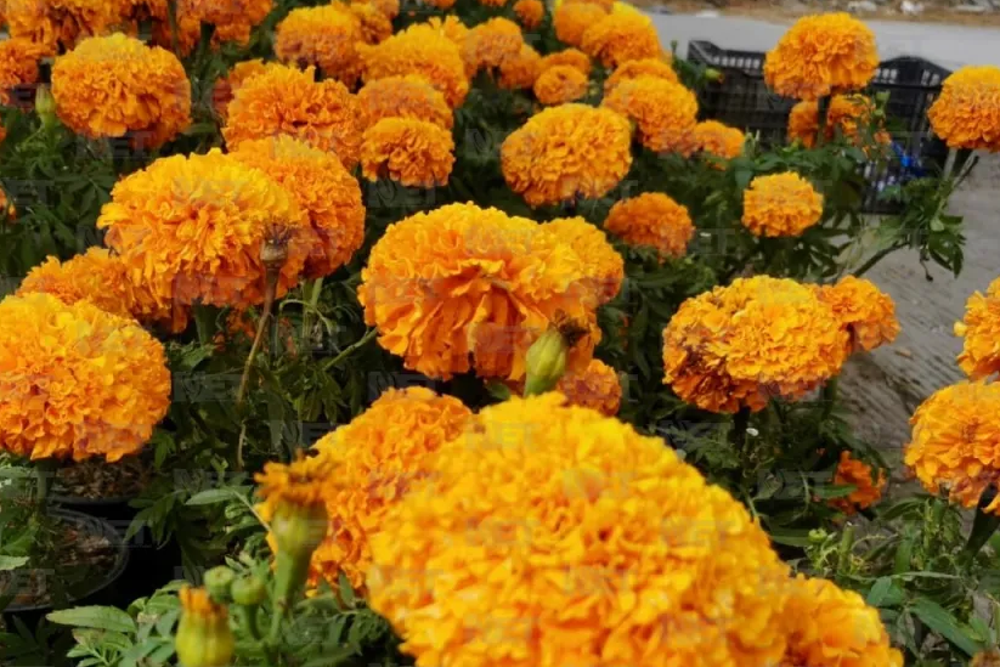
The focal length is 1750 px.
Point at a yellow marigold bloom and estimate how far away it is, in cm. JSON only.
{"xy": [576, 576], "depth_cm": 42.7}
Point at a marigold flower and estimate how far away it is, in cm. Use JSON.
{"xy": [470, 290], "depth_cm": 62.0}
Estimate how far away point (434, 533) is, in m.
0.444
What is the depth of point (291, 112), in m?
0.859
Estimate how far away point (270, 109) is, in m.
0.857
